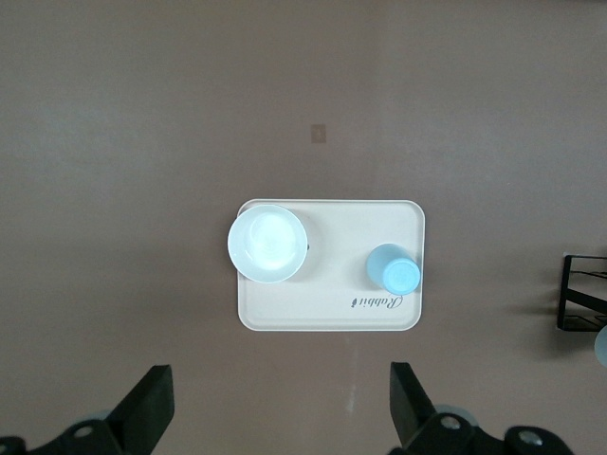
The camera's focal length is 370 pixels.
Locate a blue cup with one point. Return JSON. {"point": [394, 270]}
Find out if the point at [300, 257] is farther than 51 inches from the camera
Return JSON. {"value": false}
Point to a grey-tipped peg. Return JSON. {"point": null}
Q: distance between the tray @ [327, 314] and the point at [512, 22] in inches? Round it. Return JSON. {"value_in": 22}
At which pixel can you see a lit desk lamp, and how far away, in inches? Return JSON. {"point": null, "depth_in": null}
In this image, which is closer: the point at [427, 408] or the point at [492, 69]? Return JSON. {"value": "point at [427, 408]"}
